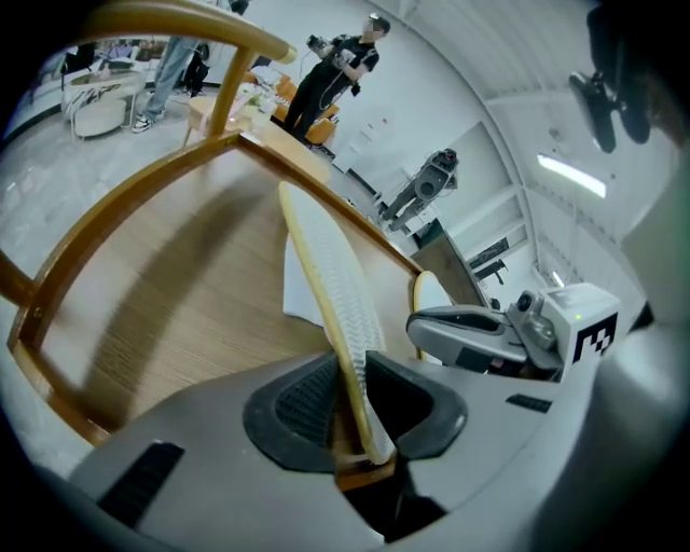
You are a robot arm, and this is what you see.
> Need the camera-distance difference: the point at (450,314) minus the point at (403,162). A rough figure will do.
-239 cm.
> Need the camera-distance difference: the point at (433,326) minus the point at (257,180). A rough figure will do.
-2 cm.
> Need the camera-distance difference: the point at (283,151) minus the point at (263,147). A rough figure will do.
52 cm.
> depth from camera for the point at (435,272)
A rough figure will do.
65 cm.
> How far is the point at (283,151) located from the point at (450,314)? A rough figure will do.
96 cm.
